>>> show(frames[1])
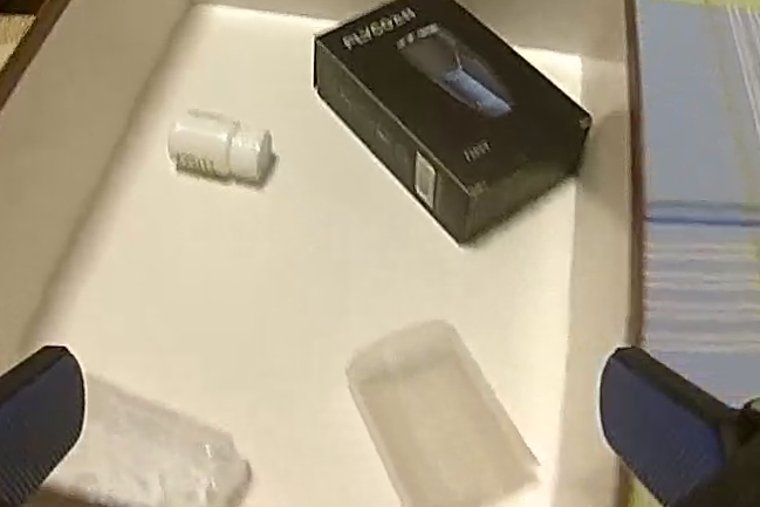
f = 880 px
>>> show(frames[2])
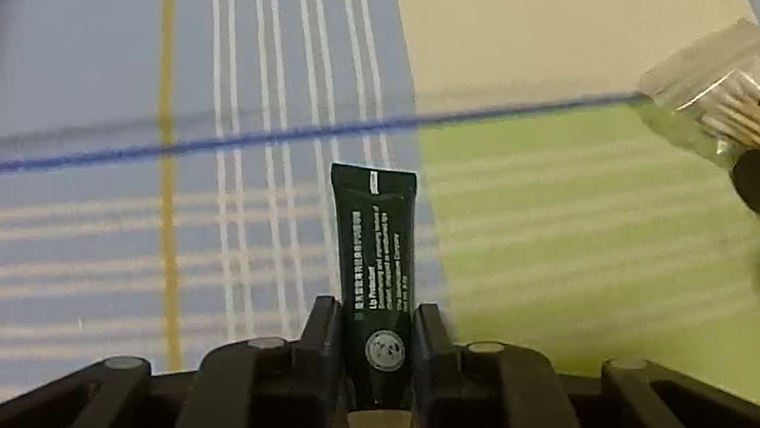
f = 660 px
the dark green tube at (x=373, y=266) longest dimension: 4.9 centimeters.
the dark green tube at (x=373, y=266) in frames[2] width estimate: 1.5 centimeters.
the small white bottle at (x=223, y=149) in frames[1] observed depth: 40.5 centimeters.
